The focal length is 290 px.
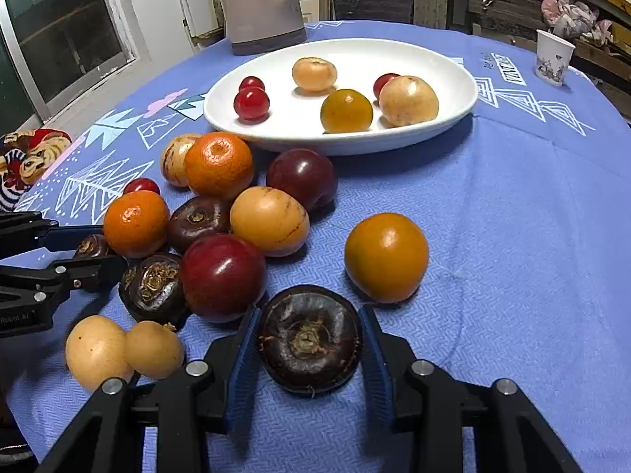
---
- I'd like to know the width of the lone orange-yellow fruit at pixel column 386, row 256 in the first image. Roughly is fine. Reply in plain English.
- Close to 4 cm.
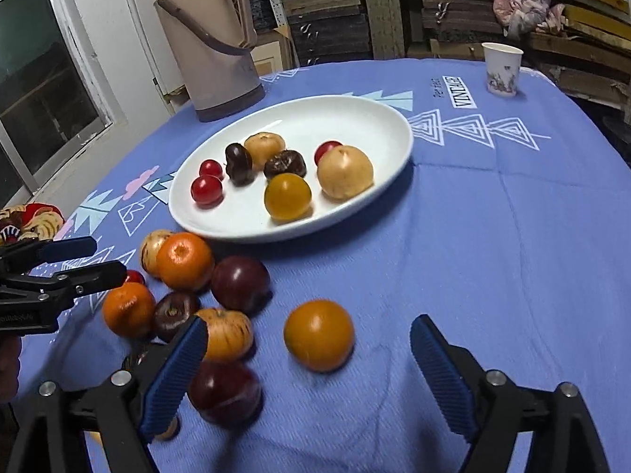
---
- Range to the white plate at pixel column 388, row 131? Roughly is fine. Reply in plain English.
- 28 cm from the camera.
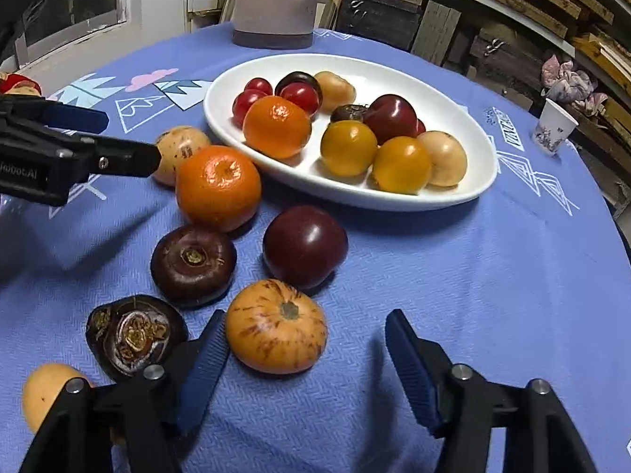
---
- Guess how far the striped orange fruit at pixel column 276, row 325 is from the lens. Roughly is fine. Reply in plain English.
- Around 10 cm.
